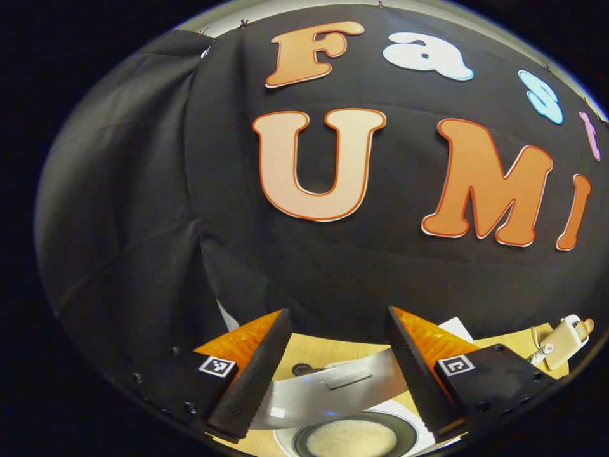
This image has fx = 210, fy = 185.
larger camera distance the point at [360, 101] or the point at [216, 294] - the point at [216, 294]
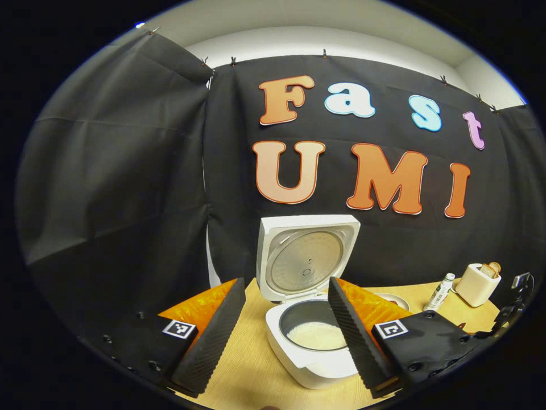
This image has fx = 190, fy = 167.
larger camera distance the point at [412, 160] or the point at [265, 72] - the point at [265, 72]
